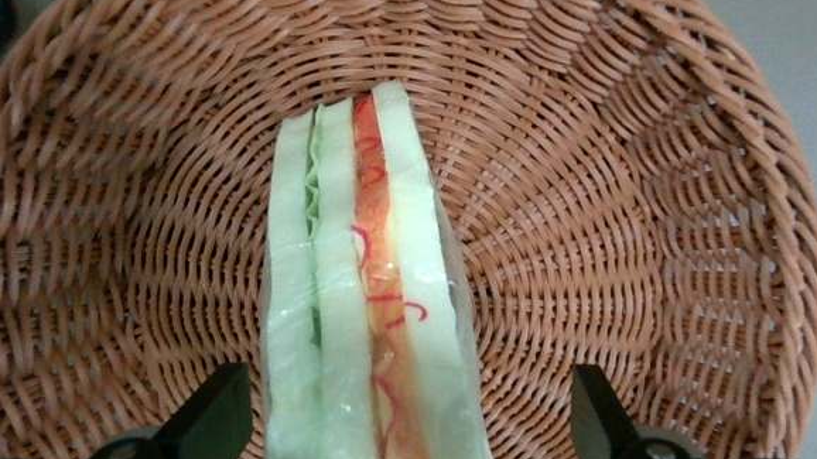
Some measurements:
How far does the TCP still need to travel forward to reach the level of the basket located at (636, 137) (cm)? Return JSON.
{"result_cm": 5.7}

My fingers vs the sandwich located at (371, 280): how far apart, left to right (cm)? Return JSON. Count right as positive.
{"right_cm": -1.1}

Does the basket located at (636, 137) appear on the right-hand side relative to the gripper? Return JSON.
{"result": true}

